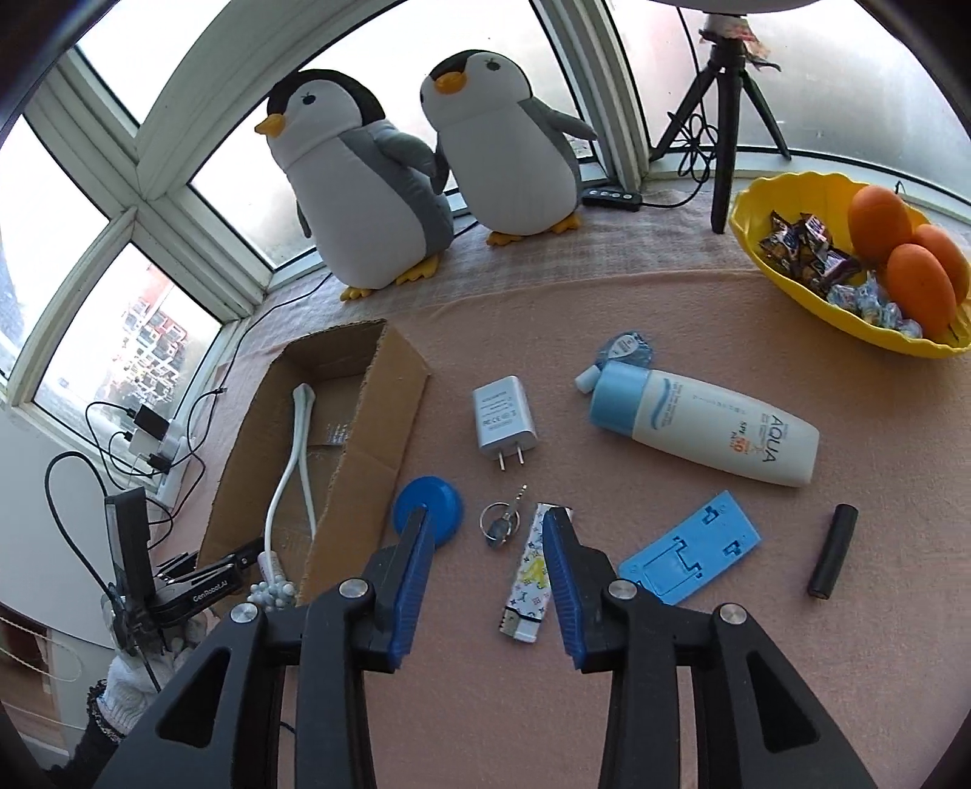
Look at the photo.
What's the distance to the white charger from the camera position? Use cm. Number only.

23.8

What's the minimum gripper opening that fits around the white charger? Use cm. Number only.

3.6

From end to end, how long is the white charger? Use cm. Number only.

5.1

